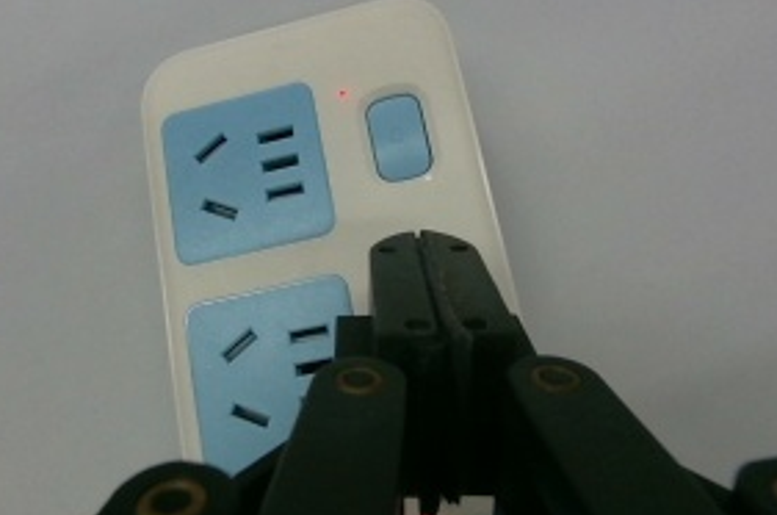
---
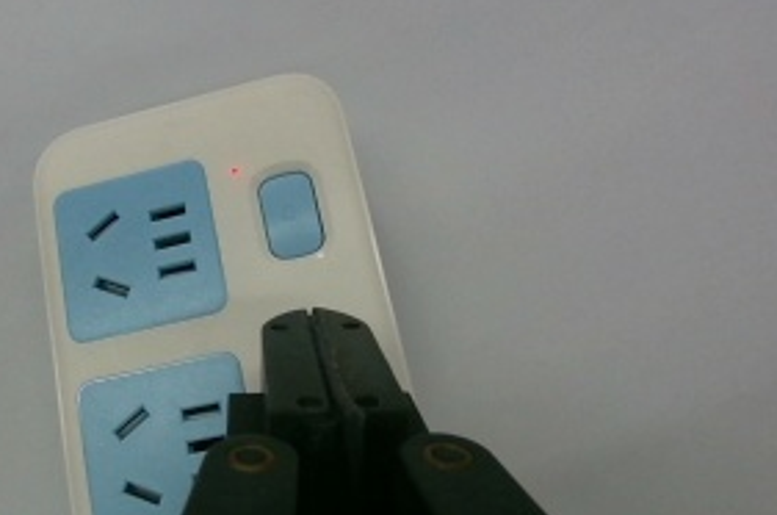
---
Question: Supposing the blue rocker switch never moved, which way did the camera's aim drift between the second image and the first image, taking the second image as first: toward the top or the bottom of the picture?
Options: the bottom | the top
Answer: the bottom

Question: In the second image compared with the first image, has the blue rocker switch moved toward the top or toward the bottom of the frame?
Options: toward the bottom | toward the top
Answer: toward the bottom

